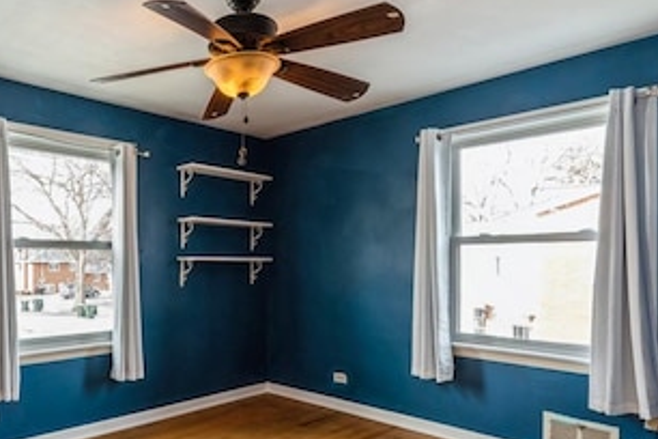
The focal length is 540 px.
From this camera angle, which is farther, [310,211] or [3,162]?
[310,211]

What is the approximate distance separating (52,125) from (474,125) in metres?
2.85

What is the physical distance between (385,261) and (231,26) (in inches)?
103

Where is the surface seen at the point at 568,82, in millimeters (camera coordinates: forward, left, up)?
(3790, -1335, 786)

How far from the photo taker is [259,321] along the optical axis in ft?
16.6

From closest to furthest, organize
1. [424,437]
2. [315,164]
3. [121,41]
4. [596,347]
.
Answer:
[121,41] < [596,347] < [424,437] < [315,164]

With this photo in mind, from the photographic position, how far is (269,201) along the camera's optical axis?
517 cm

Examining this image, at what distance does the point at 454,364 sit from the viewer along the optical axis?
13.4 feet

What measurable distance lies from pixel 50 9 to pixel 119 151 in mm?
1408

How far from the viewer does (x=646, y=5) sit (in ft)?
10.3

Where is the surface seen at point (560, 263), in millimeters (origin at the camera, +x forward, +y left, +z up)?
(3842, -1349, -299)

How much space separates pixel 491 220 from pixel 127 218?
8.25ft

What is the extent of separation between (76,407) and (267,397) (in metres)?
1.93

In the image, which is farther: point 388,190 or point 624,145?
point 388,190

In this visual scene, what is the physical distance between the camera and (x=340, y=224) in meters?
4.74

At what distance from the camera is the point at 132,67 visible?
3.23 m

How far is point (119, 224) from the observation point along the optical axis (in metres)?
3.67

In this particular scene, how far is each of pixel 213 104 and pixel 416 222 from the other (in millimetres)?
1951

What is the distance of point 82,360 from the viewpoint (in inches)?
138

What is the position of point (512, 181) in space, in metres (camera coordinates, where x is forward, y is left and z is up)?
(4.08, -1.14, 0.22)

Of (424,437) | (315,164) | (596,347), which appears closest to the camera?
(596,347)

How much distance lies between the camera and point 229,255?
4.78 m
